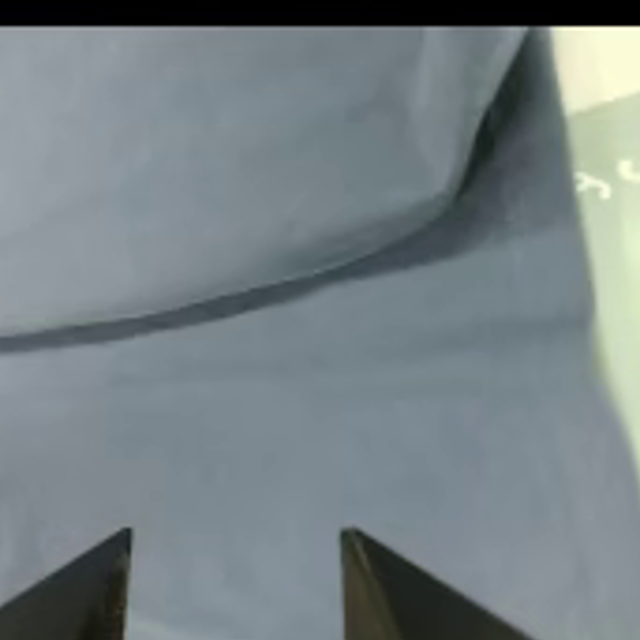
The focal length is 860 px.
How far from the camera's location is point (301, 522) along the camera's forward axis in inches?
12.42

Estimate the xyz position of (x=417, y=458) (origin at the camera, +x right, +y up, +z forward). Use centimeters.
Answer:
(3.2, -4.5, 28.3)

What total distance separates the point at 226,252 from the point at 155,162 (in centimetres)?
4.6

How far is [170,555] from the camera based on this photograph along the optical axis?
0.360 m

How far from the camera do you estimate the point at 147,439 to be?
1.163 ft

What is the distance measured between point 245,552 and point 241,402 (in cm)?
6.3

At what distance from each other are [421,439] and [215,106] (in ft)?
0.438

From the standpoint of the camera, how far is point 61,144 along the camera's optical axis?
34.8 centimetres

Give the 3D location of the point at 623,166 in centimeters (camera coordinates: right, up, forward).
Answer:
(7.6, 3.8, 23.1)

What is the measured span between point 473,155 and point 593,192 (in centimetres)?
3.5

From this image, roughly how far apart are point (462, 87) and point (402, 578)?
0.144 metres

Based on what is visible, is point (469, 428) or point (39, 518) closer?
point (469, 428)

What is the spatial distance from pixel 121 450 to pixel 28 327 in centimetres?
7.5

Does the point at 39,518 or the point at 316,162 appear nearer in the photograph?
the point at 316,162

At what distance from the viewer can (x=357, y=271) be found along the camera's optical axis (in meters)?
0.281

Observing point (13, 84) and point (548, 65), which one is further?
point (13, 84)

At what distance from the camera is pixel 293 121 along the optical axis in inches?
11.16

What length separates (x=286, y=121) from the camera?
11.24 inches

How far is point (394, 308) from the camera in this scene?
27.6cm

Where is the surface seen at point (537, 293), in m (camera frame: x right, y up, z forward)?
(0.060, 0.007, 0.250)

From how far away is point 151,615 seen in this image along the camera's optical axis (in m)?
0.374
